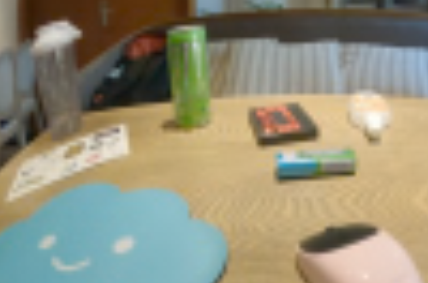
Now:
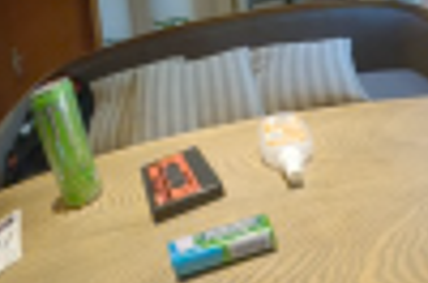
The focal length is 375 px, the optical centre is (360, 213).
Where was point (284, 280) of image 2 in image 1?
[358, 191]
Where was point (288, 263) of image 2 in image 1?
[362, 183]
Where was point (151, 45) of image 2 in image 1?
[248, 22]
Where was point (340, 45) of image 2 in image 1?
[422, 54]
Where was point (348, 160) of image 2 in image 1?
[417, 133]
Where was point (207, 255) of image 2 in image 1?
[304, 165]
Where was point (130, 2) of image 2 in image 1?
out of view
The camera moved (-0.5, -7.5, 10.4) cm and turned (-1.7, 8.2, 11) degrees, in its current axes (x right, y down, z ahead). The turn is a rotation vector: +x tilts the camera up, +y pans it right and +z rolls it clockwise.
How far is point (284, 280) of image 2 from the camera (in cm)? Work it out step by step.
Same point in image 1: (358, 191)
Lens distortion: small
Corrected for the turn = (358, 191) rotated by (1.7, -8.2, -11) degrees = (299, 186)
Shift in y = 186 - 280 = -94 px
Pixels from centre = 186 - 213 = -27 px
Depth = (focal length * move down - pixels from centre * move ahead) / shift = (375 * (-7.5) - (-27) * 10.4) / (-94) = (-2812.5 - (-280.8)) / (-94) = -2531.7 / (-94) = 26.9 cm
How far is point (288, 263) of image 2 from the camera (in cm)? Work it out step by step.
Same point in image 1: (362, 183)
Lens distortion: small
Corrected for the turn = (362, 183) rotated by (1.7, -8.2, -11) degrees = (301, 177)
Shift in y = 177 - 263 = -86 px
Pixels from centre = 177 - 213 = -36 px
Depth = (focal length * move down - pixels from centre * move ahead) / shift = (375 * (-7.5) - (-36) * 10.4) / (-86) = (-2812.5 - (-374.4)) / (-86) = -2438.1 / (-86) = 28.3 cm
